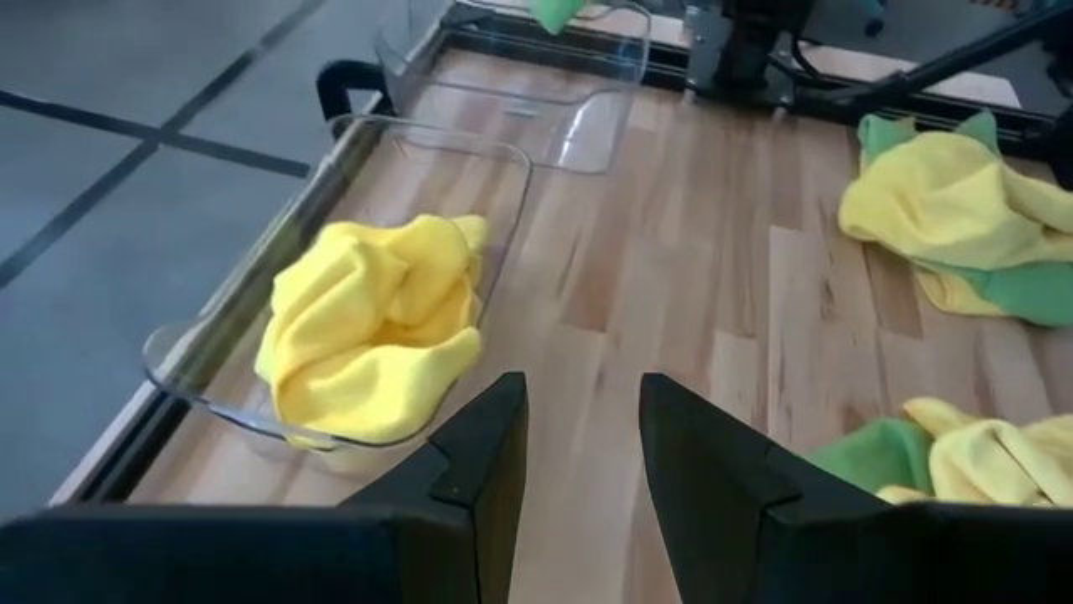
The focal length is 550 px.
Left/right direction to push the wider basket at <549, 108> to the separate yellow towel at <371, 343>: left.
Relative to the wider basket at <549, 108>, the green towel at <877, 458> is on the right in the image.
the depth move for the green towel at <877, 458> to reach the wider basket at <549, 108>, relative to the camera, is farther
